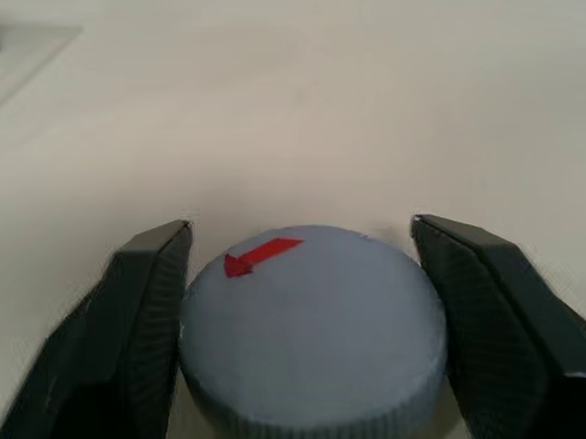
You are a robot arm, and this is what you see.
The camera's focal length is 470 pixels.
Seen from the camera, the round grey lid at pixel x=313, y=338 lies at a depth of 3.0 inches.
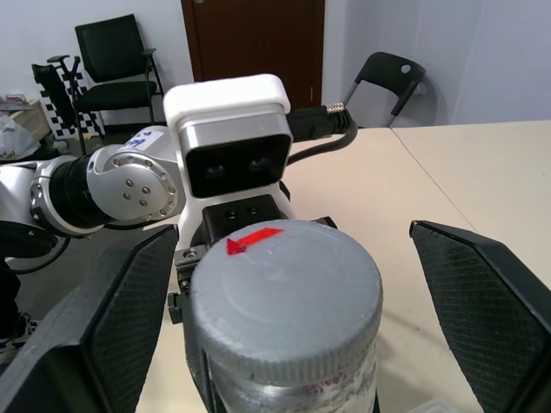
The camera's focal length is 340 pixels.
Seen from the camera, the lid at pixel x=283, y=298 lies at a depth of 2.9 inches.
